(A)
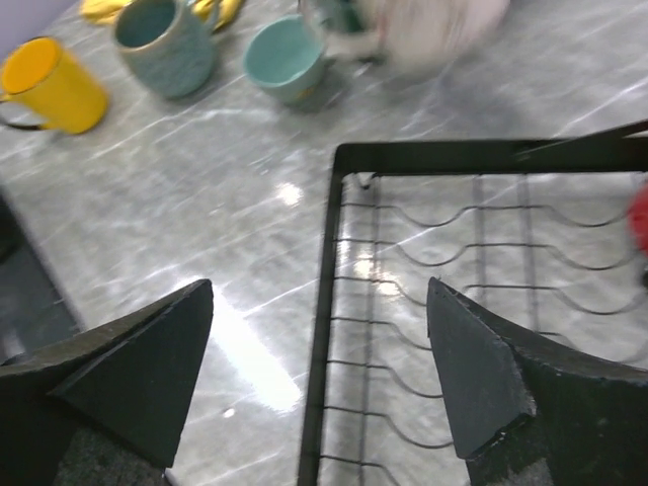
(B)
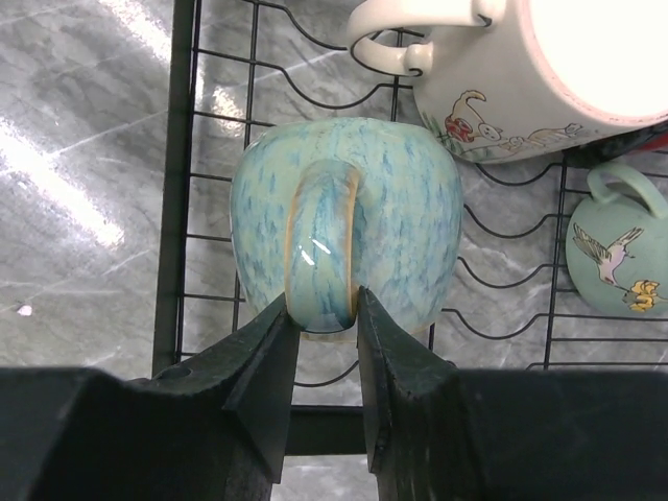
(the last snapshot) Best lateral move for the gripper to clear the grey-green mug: left.
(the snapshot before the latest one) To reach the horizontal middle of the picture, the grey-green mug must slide right.
